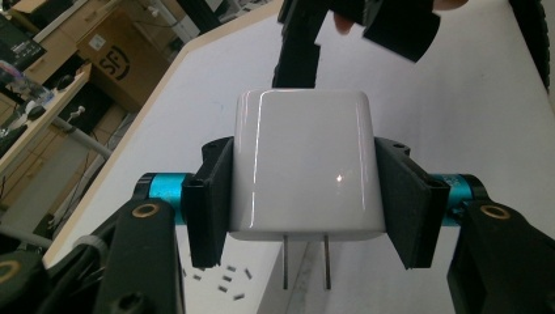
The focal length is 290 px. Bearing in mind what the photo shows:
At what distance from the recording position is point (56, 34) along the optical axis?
7.134ft

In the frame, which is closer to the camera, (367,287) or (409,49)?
(409,49)

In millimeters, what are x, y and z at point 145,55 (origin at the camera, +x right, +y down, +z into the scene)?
(-1187, -916, 2546)

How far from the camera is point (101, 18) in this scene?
238.0 centimetres

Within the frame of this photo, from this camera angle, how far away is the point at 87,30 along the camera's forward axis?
2320 mm

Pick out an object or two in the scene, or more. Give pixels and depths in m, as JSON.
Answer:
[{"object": "glossy white square charger block", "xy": [305, 170], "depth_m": 0.088}]

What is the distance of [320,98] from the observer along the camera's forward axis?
0.101 m

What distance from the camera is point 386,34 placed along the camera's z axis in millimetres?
136

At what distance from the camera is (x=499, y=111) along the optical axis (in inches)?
7.35

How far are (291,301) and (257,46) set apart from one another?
37.0 centimetres

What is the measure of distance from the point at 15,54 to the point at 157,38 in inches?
56.03

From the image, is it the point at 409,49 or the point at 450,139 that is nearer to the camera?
the point at 409,49

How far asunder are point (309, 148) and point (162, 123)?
1.321 feet

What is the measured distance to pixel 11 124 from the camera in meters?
1.336

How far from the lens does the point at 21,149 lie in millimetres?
1116

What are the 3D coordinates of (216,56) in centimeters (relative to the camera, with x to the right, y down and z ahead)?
(-10.7, -17.6, 49.6)

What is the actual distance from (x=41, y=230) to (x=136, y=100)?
47.56 inches

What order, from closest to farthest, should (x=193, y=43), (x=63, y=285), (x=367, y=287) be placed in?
1. (x=63, y=285)
2. (x=367, y=287)
3. (x=193, y=43)
